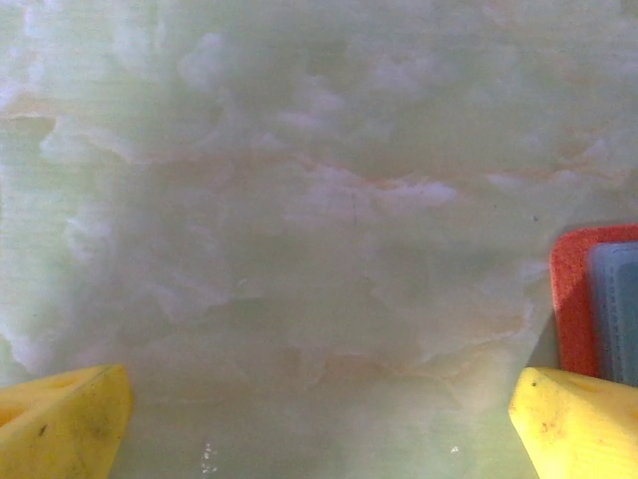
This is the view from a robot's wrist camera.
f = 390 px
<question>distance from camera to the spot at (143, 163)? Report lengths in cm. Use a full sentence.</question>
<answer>The camera's distance to the spot at (143, 163) comes out to 9.9 cm.</answer>
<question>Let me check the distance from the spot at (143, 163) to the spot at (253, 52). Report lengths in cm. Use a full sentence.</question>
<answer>Going straight from the spot at (143, 163) to the spot at (253, 52) covers 4.0 cm.</answer>
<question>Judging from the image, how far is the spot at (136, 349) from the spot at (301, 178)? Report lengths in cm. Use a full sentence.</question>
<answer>Between the spot at (136, 349) and the spot at (301, 178), the distance is 5.9 cm.</answer>
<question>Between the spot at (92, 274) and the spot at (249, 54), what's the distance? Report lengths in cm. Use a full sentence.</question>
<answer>The spot at (92, 274) and the spot at (249, 54) sit about 6.8 cm from each other.</answer>
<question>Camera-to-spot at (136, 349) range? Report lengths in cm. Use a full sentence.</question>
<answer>From where the picture was taken, the spot at (136, 349) is about 9.6 cm away.</answer>
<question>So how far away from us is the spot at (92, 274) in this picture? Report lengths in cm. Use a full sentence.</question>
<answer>The distance between the lens and the spot at (92, 274) is 9.8 cm.</answer>
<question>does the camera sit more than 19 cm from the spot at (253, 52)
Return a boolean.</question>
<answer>false</answer>
